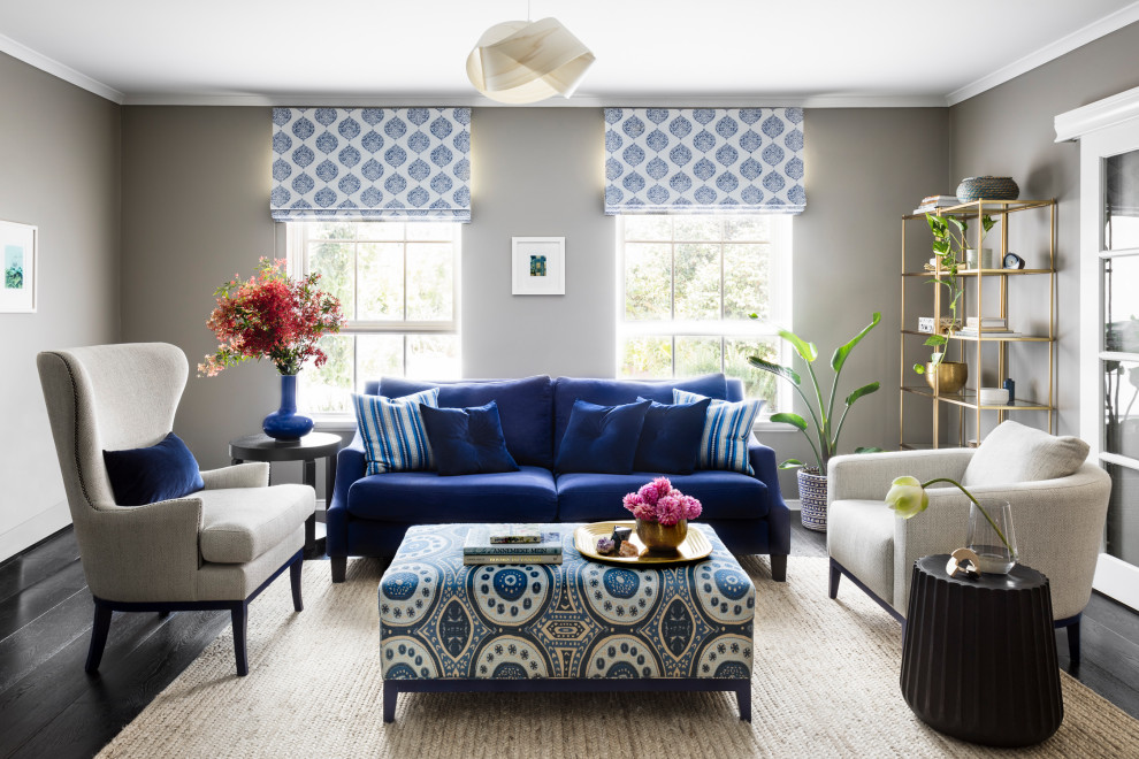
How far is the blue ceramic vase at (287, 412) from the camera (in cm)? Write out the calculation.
Opposite edges: (287, 374), (287, 440)
True span ≈ 32.7 cm
Span in pixels = 440 − 374 = 66 px
Focal length ≈ 820 px
Depth = focal length × true span / span in pixels = 820 × 32.7 / 66 = 406.3 cm
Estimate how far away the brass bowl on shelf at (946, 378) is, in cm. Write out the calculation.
Opposite edges: (924, 375), (967, 375)
True span ≈ 23.6 cm
Span in pixels = 967 − 924 = 43 px
Depth = focal length × true span / span in pixels = 820 × 23.6 / 43 = 450.0 cm
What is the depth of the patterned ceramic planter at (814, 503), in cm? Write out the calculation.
Opposite edges: (812, 466), (812, 530)
True span ≈ 36.0 cm
Span in pixels = 530 − 466 = 64 px
Depth = focal length × true span / span in pixels = 820 × 36.0 / 64 = 461.2 cm
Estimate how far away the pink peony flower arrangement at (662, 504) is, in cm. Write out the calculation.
Opposite edges: (622, 502), (700, 502)
True span ≈ 25.1 cm
Span in pixels = 700 − 622 = 78 px
Depth = focal length × true span / span in pixels = 820 × 25.1 / 78 = 263.9 cm
